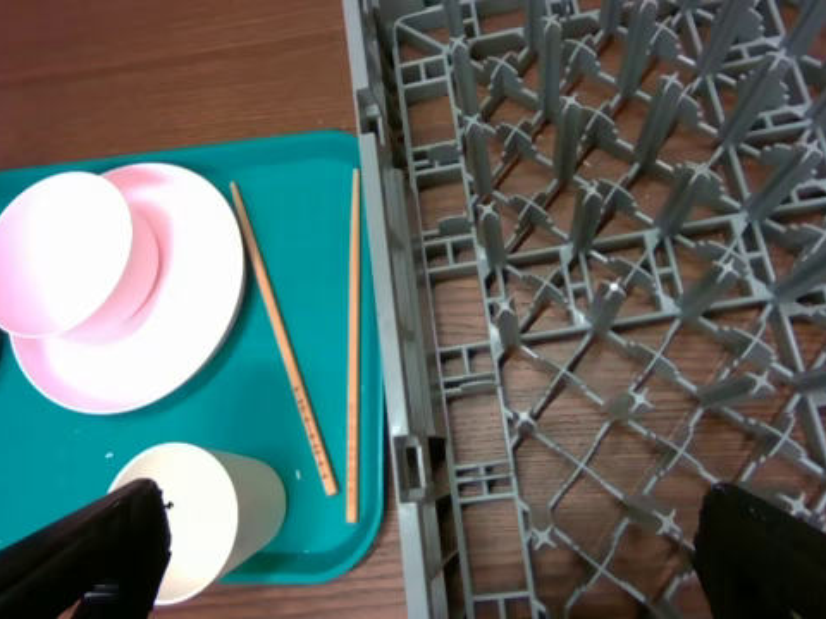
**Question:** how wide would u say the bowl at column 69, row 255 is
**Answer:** about 11 cm

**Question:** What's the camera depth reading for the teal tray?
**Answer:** about 40 cm

